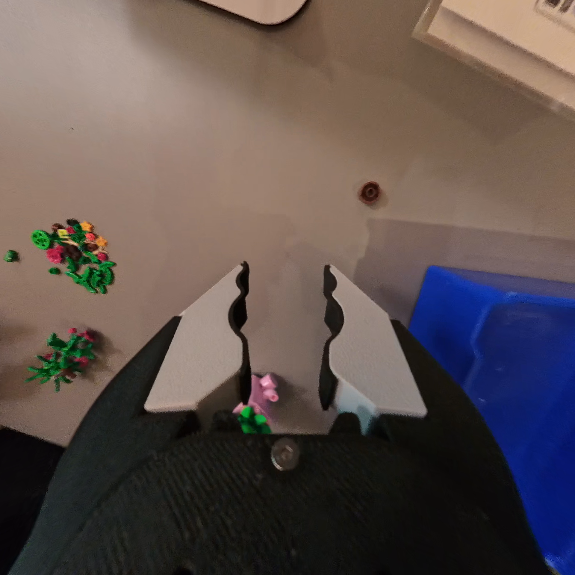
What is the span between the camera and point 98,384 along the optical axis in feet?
0.974

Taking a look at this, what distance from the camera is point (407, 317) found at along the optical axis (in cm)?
22.7

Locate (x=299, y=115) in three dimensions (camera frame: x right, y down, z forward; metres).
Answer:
(0.009, -0.130, 0.182)

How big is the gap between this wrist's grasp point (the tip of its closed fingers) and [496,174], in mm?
174

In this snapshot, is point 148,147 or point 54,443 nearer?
point 148,147

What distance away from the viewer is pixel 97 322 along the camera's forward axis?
26.6cm

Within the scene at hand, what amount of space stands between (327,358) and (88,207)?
10.41 inches

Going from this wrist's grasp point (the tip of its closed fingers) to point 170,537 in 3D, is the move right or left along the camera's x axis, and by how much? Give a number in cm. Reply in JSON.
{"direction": "left", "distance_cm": 1.9}

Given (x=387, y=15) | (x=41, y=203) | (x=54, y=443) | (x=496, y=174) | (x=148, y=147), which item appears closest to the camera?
(x=387, y=15)

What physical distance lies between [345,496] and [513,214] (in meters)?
0.240

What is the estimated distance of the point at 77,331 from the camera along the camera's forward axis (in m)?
0.273

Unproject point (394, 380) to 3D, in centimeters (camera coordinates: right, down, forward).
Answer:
(3.1, 2.7, 6.9)

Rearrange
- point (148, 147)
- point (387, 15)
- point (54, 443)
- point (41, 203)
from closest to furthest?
point (387, 15)
point (148, 147)
point (41, 203)
point (54, 443)

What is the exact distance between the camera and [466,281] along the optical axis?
0.491 ft

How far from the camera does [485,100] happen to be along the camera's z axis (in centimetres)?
16.7

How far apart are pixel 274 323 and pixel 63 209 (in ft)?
0.743

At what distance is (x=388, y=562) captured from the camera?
38 mm

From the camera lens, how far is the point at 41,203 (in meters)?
0.227

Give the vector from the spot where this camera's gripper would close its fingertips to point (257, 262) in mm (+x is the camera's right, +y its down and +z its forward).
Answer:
(-28, -9, 72)

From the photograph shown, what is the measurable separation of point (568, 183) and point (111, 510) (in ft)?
0.974

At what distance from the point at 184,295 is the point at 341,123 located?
0.673 feet

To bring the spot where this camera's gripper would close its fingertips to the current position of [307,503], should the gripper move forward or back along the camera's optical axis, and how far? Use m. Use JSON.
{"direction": "back", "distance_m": 0.109}

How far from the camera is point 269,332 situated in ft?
0.814

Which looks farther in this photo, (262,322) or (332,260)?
(262,322)

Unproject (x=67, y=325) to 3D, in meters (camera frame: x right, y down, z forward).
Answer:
(-0.248, 0.043, 0.271)

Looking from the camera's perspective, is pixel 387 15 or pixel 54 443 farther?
pixel 54 443

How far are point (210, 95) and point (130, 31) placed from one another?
69mm
